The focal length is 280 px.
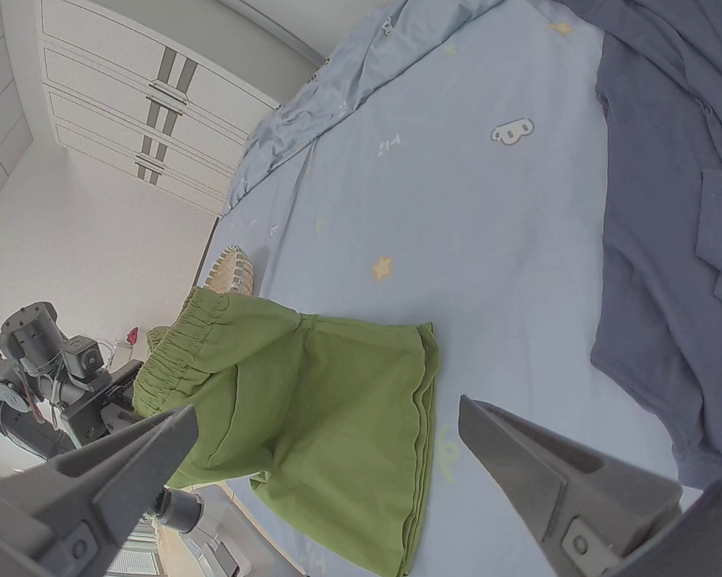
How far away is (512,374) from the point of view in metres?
0.226

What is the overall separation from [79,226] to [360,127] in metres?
3.470

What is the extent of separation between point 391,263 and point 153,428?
1.097 ft

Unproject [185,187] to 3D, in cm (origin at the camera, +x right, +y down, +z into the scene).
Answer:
(-146.7, -84.5, 200.5)

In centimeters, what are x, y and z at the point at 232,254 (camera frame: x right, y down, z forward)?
(-36.3, -9.5, 74.6)

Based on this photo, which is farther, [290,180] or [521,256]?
[290,180]

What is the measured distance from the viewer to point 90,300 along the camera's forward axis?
7.361 feet

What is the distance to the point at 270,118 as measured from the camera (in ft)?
3.725

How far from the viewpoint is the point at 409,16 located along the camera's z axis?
467 mm

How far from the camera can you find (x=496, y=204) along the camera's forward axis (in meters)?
0.286

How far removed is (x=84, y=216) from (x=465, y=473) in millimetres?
3797

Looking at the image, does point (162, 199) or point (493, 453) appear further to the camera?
point (162, 199)

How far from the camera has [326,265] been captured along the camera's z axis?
48.4 centimetres

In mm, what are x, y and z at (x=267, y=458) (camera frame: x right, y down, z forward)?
(-113, 219, 317)

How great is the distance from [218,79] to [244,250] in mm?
982

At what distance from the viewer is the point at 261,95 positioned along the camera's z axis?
116.7 cm

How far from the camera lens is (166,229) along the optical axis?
271.9 centimetres

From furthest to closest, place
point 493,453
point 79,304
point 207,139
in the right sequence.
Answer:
point 79,304 > point 207,139 > point 493,453

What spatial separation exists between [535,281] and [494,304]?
4.3cm

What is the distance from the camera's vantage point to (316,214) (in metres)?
0.571

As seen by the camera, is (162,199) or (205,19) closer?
(205,19)

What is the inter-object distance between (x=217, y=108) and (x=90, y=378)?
158.3 cm

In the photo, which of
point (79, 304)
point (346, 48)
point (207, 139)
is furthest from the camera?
point (79, 304)
